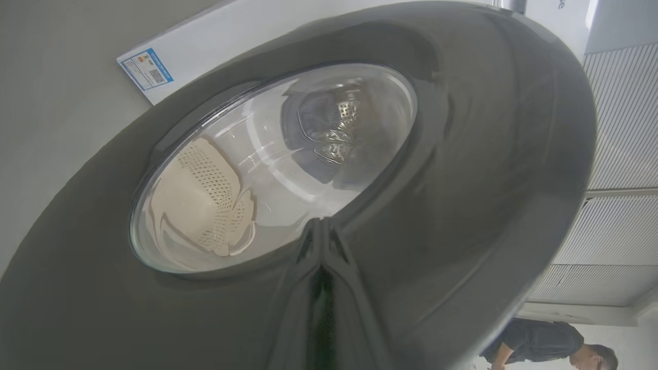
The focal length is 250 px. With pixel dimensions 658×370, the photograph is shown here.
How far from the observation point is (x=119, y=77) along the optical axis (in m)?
0.517

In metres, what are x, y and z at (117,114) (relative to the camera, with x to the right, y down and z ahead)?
(-0.439, -0.132, 0.508)

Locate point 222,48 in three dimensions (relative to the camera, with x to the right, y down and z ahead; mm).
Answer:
(-191, -233, 445)

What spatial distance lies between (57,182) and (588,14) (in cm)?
81.5

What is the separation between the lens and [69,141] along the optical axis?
0.428 m

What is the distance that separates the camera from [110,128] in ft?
1.619

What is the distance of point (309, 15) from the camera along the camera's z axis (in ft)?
1.213

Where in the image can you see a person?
[545,345]

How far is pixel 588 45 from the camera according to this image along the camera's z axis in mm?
304

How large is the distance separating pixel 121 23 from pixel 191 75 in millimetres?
217

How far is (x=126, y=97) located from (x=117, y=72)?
54 mm

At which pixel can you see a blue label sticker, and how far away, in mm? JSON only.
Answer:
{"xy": [146, 69], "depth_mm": 518}

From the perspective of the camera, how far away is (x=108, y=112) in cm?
49.2

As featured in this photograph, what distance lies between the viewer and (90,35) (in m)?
0.467

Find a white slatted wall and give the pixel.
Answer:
(621, 129)

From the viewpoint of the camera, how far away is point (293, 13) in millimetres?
375

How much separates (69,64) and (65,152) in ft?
0.544

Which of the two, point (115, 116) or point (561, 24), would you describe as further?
point (115, 116)
